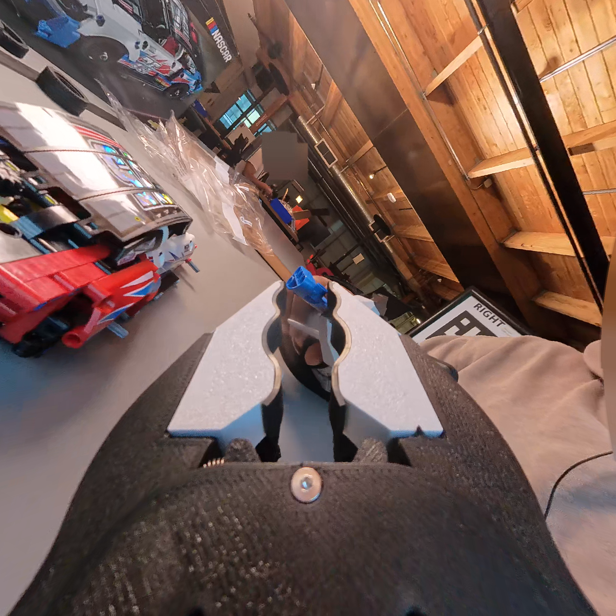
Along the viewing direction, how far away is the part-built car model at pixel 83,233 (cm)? 11.5 cm.
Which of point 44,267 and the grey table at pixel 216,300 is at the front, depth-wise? Point 44,267.
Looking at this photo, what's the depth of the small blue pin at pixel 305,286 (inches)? 5.4 in.
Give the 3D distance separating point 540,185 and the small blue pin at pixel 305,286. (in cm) 435.4 cm.
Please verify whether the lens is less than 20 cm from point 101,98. Nope.
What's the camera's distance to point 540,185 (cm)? 312.5 cm.
